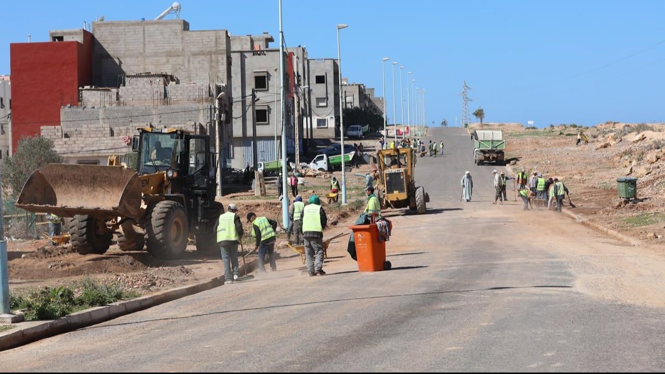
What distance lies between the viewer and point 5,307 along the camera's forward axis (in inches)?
454

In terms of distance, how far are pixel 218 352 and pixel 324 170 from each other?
55460mm

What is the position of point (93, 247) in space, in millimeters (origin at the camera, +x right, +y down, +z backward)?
(-6058, 1530, -20188)

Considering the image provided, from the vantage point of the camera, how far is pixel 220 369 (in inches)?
313

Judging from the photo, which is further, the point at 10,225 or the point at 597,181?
the point at 597,181

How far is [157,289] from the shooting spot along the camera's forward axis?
15375 mm

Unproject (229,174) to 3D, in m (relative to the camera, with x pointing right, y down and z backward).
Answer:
(-7.47, -0.93, -57.75)

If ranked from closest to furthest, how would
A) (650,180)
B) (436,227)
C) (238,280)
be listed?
(238,280), (436,227), (650,180)

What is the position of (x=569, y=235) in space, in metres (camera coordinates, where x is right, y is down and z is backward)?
(7.68, 1.57, -25.88)

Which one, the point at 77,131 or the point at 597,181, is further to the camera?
the point at 77,131

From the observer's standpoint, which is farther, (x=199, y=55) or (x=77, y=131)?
(x=199, y=55)

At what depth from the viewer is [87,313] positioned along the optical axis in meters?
12.3

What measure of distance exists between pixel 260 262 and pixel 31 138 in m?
35.5

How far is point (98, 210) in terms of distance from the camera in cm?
1881

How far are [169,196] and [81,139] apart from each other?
37.4 meters

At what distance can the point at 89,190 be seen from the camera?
63.1 ft

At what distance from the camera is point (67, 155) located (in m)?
55.7

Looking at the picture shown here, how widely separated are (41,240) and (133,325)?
17.0 m

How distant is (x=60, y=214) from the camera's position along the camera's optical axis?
1966 cm

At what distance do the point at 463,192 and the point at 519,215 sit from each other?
8390 mm

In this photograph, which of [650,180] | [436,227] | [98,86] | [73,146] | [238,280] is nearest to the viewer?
[238,280]

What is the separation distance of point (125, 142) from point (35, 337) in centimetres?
4565

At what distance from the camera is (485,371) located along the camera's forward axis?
743 cm
